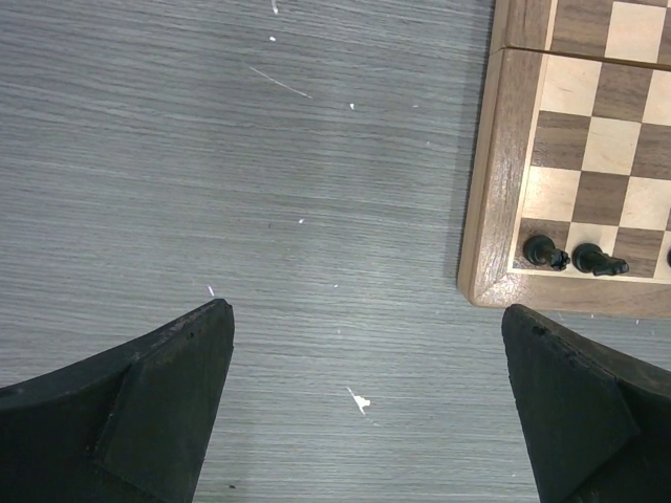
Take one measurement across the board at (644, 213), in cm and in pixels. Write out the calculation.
Real span ≈ 14.5 cm
Edges: (637, 317), (655, 69)
Span in pixels = √((655 − 637)² + (317 − 69)²) = 249 px
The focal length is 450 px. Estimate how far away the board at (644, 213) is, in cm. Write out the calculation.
Distance from the camera = focal length × real span ÷ span in pixels = 450 × 14.5 ÷ 249 = 26.2 cm
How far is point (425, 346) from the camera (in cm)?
29.9
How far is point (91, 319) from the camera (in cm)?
27.1
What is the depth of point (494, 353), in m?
0.30
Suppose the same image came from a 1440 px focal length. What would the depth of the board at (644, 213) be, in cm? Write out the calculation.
Distance from the camera = focal length × real span ÷ span in pixels = 1440 × 14.5 ÷ 249 = 83.9 cm
